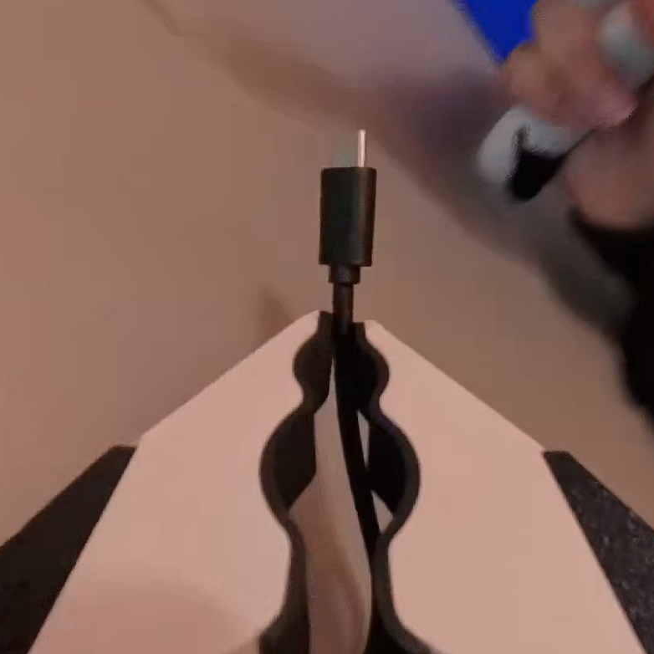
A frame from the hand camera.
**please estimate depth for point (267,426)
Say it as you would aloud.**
Ninety-nine millimetres.

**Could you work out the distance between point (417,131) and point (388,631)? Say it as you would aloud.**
Two hundred forty millimetres.

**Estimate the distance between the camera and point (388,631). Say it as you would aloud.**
Sixty-eight millimetres.

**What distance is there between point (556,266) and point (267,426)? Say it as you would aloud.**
Two hundred forty millimetres.

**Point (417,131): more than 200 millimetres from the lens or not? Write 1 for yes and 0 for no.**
1

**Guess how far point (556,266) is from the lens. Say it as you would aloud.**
Three hundred seven millimetres.

